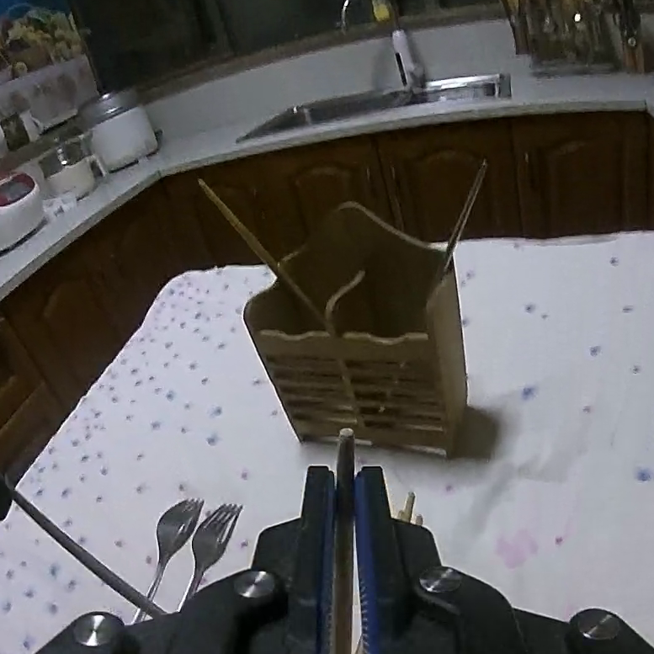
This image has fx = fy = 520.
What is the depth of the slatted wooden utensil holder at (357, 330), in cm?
37.3
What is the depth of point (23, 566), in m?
0.359
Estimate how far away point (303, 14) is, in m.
1.749
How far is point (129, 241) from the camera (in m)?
1.313
